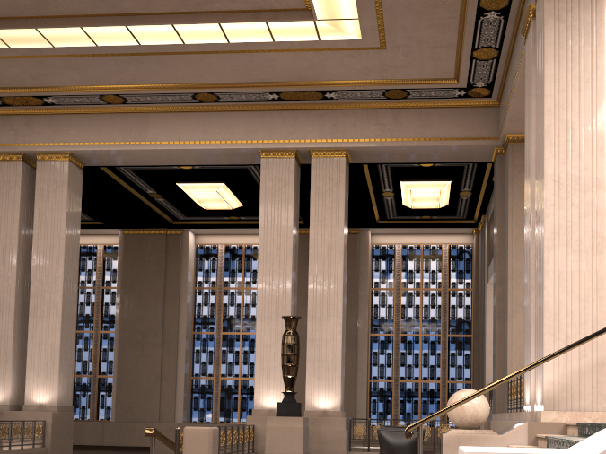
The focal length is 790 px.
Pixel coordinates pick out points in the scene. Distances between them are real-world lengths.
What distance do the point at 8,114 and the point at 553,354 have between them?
1336 cm

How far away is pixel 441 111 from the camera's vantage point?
52.8 ft

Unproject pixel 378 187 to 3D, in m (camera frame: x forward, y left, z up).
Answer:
(19.42, -1.83, 0.93)

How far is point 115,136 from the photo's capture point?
16997mm

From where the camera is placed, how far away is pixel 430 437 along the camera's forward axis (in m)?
20.9

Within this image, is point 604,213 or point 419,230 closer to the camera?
point 604,213

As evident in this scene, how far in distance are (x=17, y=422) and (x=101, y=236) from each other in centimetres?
955

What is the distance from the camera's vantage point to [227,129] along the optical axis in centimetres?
1667

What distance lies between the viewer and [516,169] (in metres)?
15.0

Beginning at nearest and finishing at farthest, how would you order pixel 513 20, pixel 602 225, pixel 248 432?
pixel 602 225 < pixel 513 20 < pixel 248 432

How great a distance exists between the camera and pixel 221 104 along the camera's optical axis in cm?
1673

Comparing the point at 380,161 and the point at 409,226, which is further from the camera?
the point at 409,226

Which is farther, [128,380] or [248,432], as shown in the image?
[128,380]

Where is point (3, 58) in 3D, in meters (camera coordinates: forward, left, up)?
(15.33, 5.39, 2.97)

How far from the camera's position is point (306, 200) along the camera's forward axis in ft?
66.1

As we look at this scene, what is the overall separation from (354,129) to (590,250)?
8046 mm

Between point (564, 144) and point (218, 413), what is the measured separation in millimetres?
16022

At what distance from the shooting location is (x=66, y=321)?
1669cm

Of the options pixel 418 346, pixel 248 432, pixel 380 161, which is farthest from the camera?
pixel 418 346

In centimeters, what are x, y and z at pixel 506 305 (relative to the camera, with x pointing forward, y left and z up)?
(1464, -382, -145)

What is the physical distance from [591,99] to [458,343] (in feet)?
45.6

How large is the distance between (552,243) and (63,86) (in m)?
11.0

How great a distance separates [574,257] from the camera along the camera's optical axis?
8.86m
